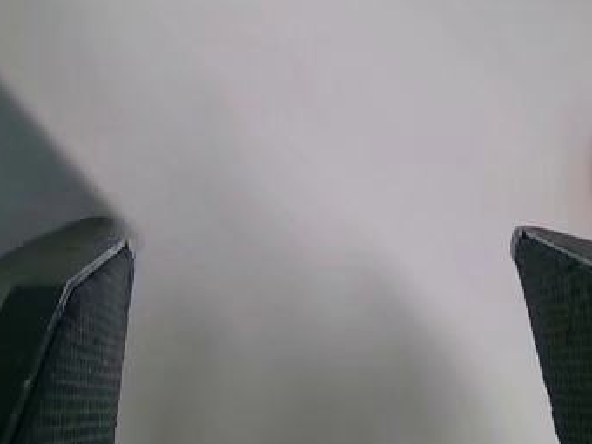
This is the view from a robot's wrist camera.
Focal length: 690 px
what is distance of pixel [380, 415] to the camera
Somewhere near 16.9 centimetres.
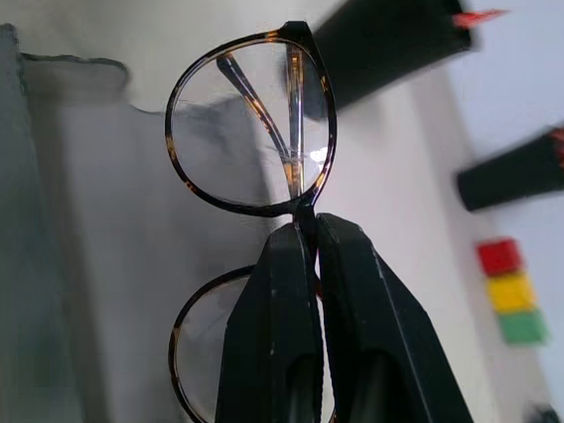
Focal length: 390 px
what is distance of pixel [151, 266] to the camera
Somewhere near 16.1 centimetres.
